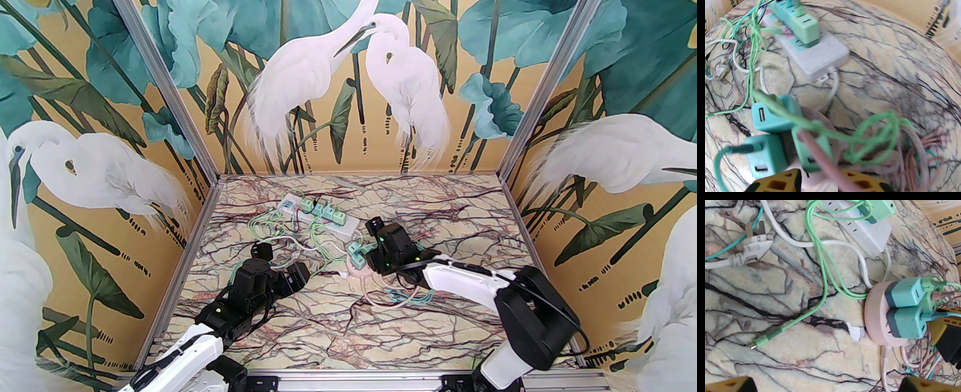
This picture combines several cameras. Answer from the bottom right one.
How far is the loose white plug seen at column 754, row 246 from the end of the gripper fingers? Round it.
14 cm
Which is closest to the gripper fingers — the round pink socket seen at column 875, row 315 or the white power strip seen at column 869, row 232?
the round pink socket
